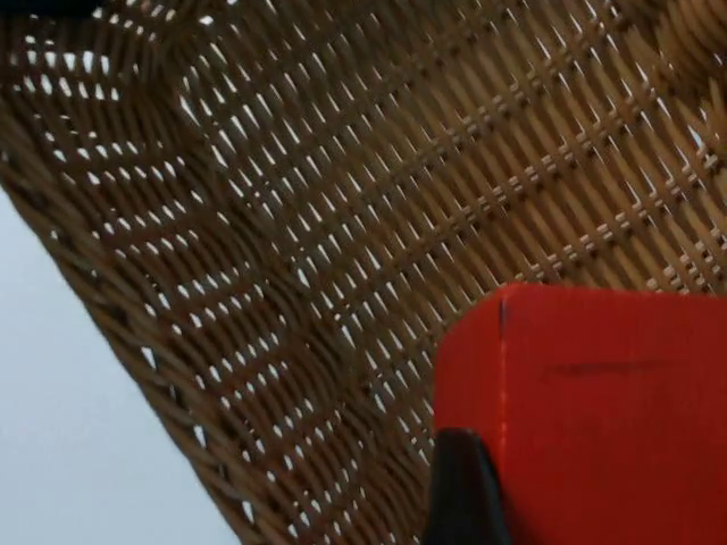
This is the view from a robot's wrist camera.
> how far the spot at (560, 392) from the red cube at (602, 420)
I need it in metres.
About 0.007 m.
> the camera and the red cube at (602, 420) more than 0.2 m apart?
No.
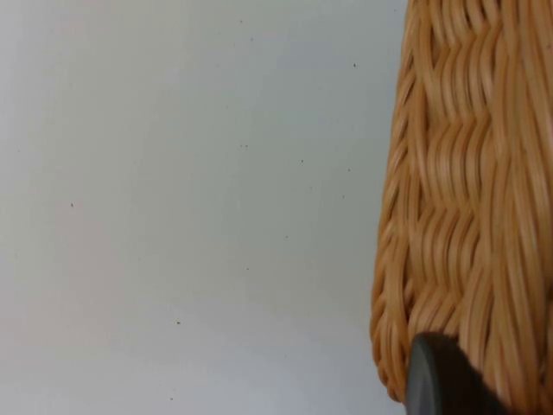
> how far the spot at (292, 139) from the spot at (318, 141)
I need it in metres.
About 0.016 m.
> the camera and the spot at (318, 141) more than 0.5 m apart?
No.
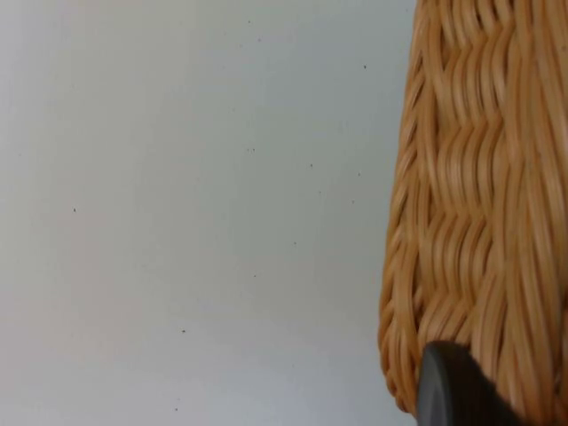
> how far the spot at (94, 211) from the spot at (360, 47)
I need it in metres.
About 0.167 m.
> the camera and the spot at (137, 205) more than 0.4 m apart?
No.
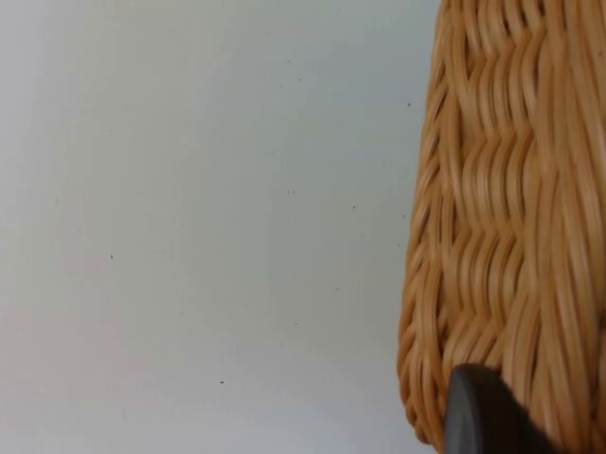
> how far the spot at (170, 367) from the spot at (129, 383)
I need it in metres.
About 0.017 m.
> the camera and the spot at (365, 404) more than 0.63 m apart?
No.
